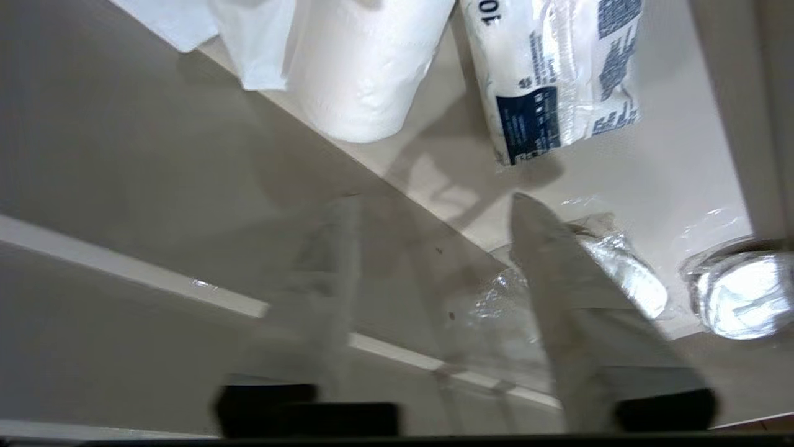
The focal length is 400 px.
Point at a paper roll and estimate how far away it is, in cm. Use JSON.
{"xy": [368, 42], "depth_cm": 20.0}
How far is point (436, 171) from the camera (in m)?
0.35
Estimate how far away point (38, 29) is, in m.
0.17
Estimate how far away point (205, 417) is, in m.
0.16
